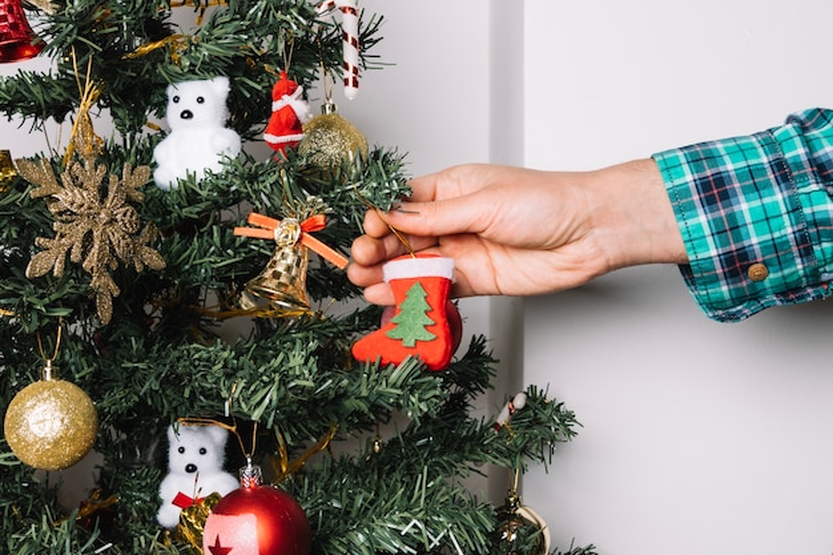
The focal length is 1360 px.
<question>What's the camera depth reading for the orange ribbon bow @ (302, 238)?
A. 0.81 m B. 0.42 m</question>
<answer>A</answer>
<question>Along the viewing direction, how far away is the golden bell ornament @ (285, 270)?
A. 0.26 m B. 0.81 m C. 0.45 m</question>
<answer>B</answer>
<question>Range to the small white plush bear @ (194, 132)?
A. 1.49 m B. 0.46 m C. 0.83 m</question>
<answer>C</answer>
<question>Is the gold glitter snowflake ornament @ (92, 224) nearer than 1 m to the camera or not?
A. Yes B. No</question>
<answer>A</answer>
<question>Give me the range from the camera to the red felt boot ornament @ (414, 314).
A. 0.37 m B. 1.77 m C. 0.82 m</question>
<answer>C</answer>
<question>Find out if the spot at (535, 346) is farther than 2 m from the camera
A. Yes B. No</question>
<answer>B</answer>
